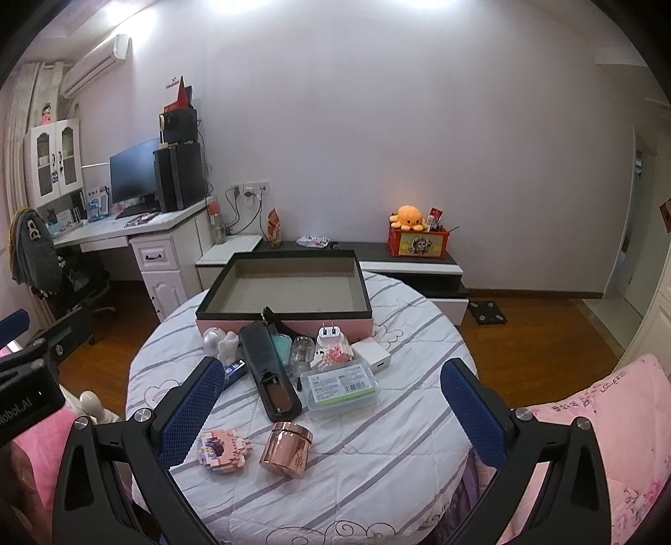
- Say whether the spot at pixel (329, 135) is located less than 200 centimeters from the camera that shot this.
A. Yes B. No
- A.
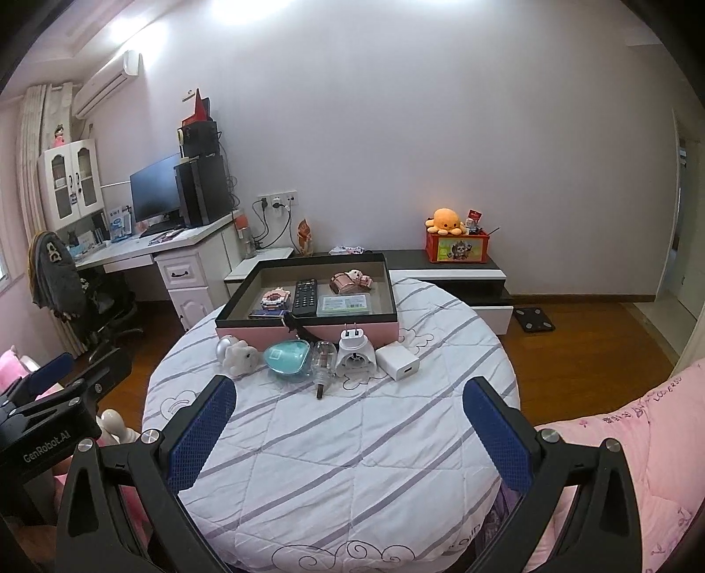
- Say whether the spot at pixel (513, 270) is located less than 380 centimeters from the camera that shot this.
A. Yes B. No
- A.
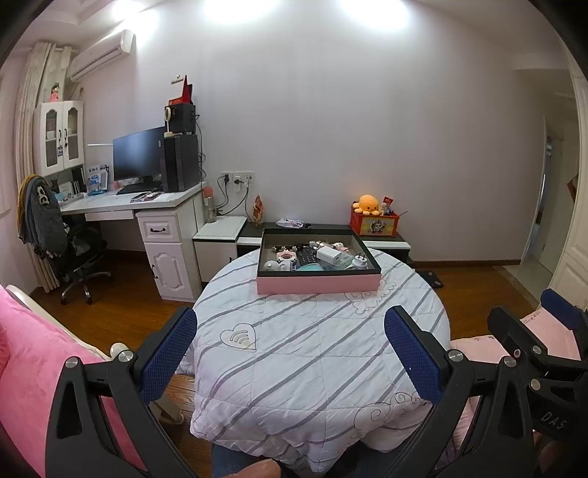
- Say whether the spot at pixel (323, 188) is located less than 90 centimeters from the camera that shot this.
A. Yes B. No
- B.
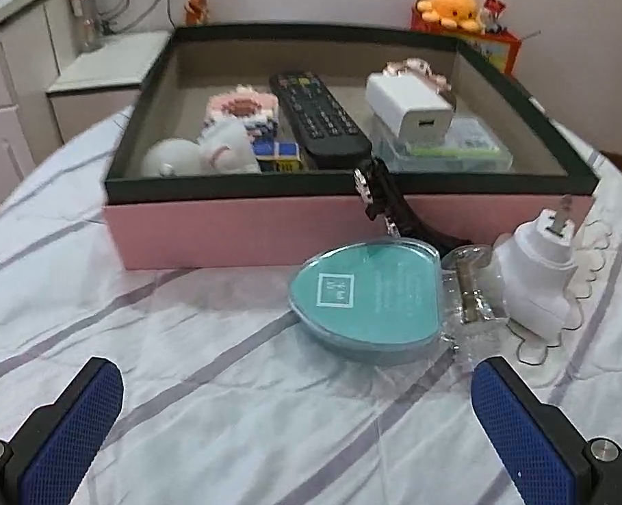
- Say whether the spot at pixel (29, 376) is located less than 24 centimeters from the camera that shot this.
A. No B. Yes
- B.
